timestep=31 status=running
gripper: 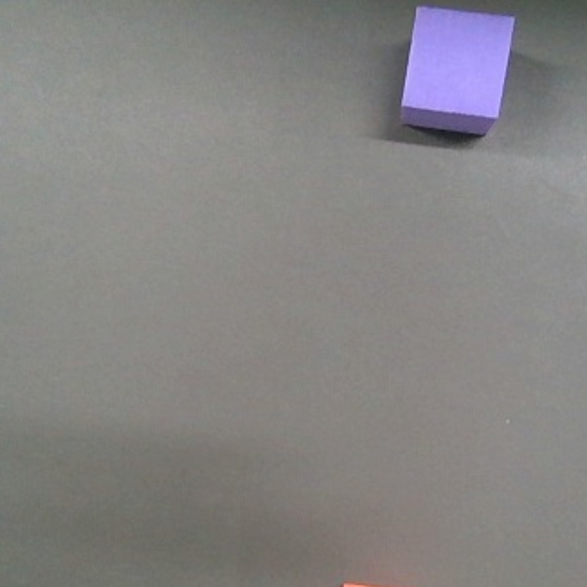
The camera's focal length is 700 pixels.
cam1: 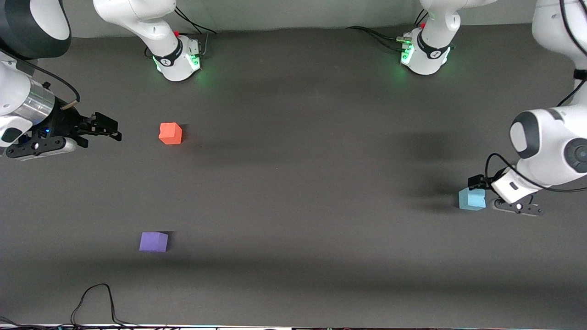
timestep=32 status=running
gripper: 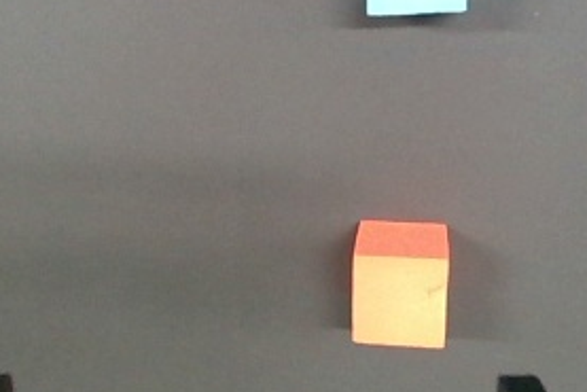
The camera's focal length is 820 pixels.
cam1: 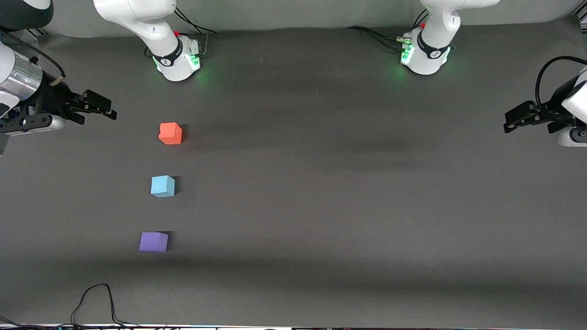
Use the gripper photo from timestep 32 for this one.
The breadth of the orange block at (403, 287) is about 6.2 cm.
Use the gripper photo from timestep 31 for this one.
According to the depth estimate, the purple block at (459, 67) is 43.0 cm from the camera.
